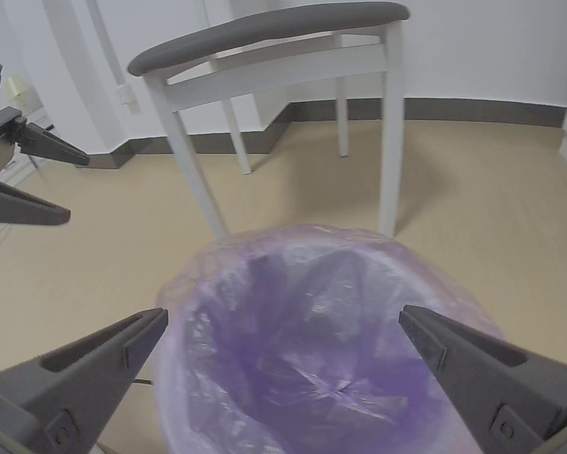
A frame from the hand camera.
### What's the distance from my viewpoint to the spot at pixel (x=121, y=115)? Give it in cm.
100.9

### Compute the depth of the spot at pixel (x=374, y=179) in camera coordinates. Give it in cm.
67.9

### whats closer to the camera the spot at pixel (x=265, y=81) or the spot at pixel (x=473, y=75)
spot at pixel (x=265, y=81)

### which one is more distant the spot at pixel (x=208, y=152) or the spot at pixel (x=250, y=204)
spot at pixel (x=208, y=152)

